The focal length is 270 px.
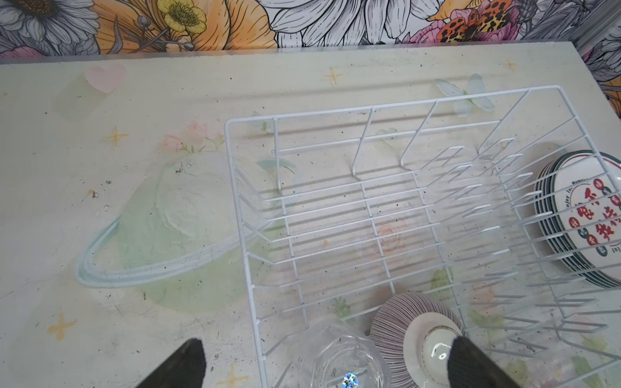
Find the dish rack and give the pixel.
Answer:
[391, 109]

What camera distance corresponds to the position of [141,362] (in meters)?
0.292

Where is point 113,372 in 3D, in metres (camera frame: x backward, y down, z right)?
(-0.287, 0.172, -0.200)

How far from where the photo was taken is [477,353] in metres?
0.079

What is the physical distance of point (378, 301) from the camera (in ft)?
1.106

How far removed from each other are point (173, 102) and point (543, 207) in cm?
55.8

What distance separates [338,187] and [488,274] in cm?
24.4

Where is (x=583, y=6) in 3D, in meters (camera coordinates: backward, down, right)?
(-0.538, -0.369, 0.576)

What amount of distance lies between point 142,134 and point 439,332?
426 mm

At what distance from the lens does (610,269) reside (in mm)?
349

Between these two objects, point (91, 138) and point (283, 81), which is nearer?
point (91, 138)

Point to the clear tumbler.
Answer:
[344, 381]

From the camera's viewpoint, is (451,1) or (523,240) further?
(451,1)

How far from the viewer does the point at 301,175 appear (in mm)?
387

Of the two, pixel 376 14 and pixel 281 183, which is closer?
pixel 281 183

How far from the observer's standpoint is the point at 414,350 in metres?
0.252

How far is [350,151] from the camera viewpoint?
41.2 centimetres

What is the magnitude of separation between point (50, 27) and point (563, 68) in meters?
0.903

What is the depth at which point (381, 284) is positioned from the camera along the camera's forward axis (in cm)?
34.5
